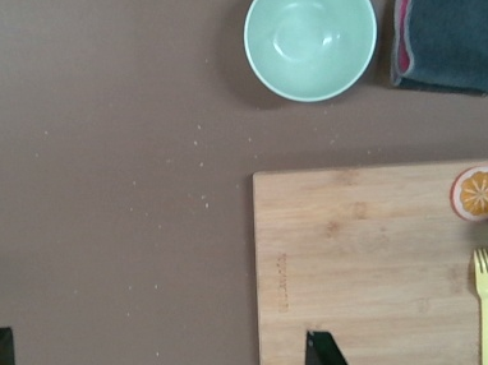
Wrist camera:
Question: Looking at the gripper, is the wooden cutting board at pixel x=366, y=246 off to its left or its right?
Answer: Right

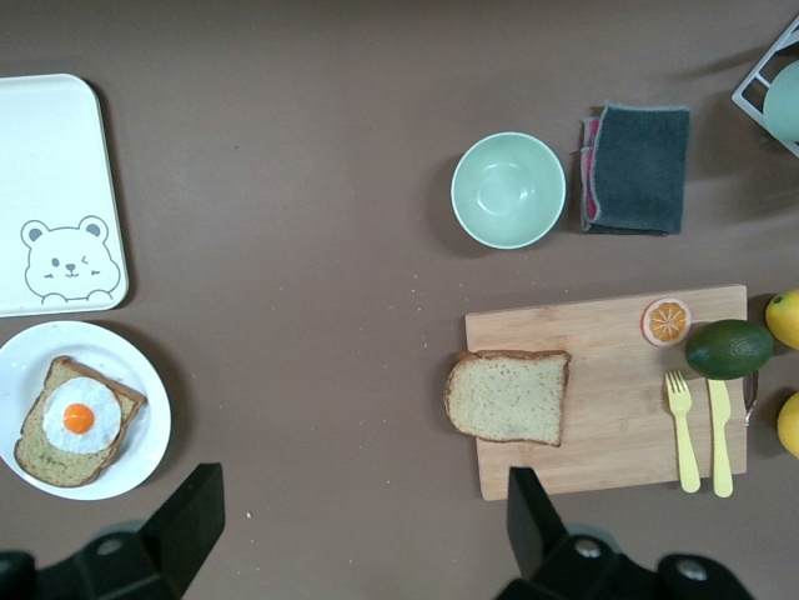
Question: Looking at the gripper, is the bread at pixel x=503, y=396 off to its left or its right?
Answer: Right

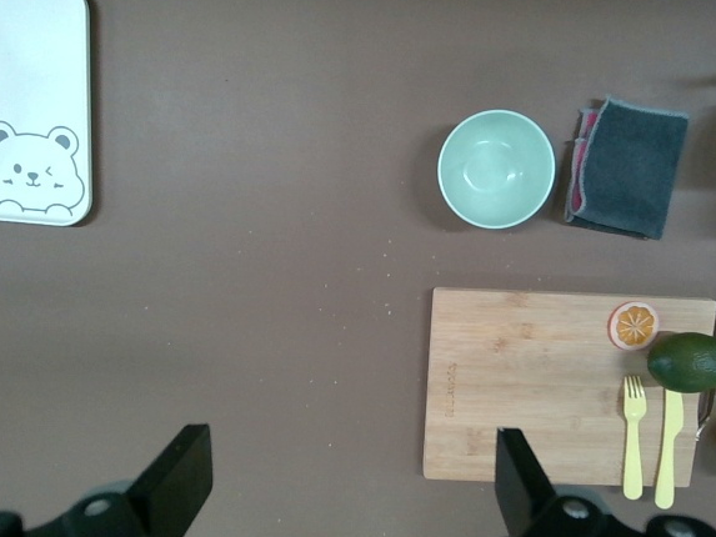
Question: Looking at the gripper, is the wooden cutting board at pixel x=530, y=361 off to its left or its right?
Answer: Right

